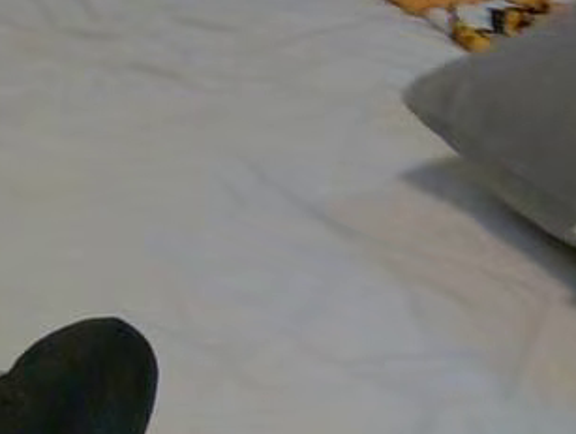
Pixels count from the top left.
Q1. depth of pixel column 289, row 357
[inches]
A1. 15.6

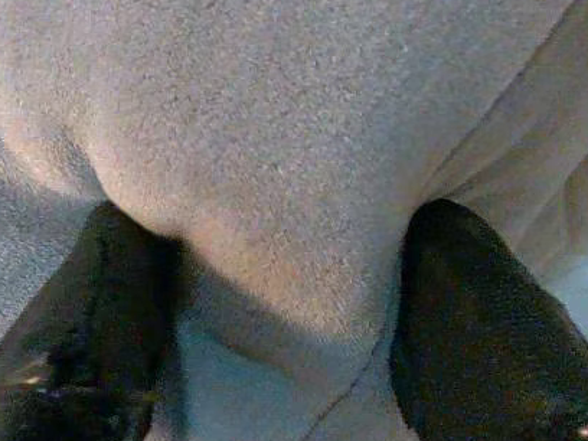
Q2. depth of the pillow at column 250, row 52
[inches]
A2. 2.6

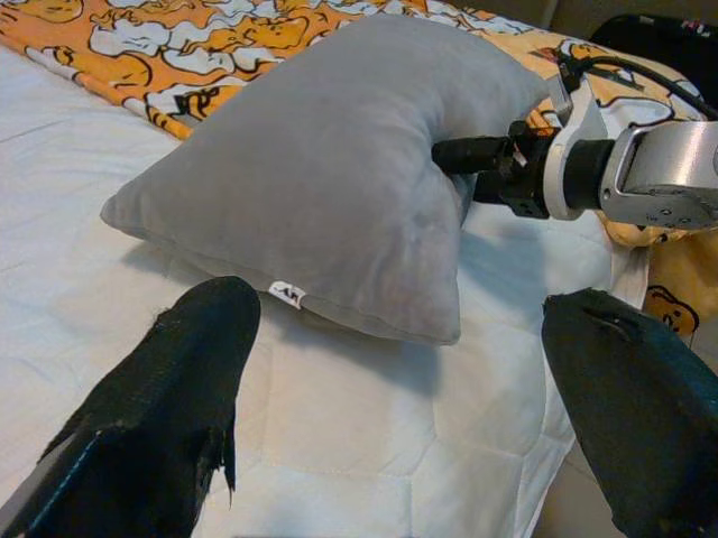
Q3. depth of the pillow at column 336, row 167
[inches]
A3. 11.3

